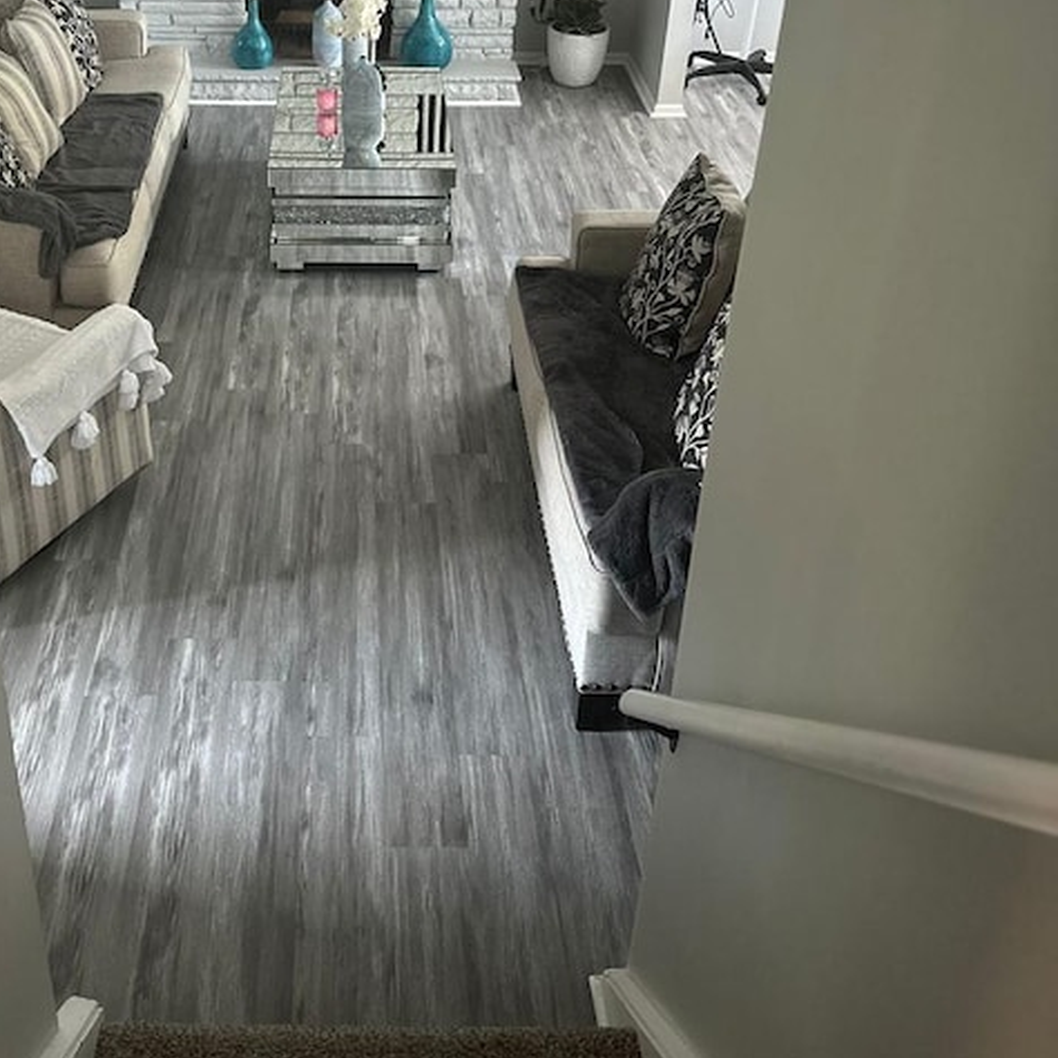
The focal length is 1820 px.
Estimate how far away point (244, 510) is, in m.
4.580
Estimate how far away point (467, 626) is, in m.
4.201
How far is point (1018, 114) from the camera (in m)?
2.060
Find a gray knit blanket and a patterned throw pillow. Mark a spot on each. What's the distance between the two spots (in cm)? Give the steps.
Gray knit blanket: at (614, 434), depth ≈ 410.1 cm
Patterned throw pillow: at (686, 264), depth ≈ 439.4 cm
Offset in the image plane ≈ 44.6 cm
Depth offset = 439.4 − 410.1 = 29.3 cm
Straight-line distance = √(offset in the image plane² + depth offset²) = √(44.6² + 29.3²) = 53.4 cm
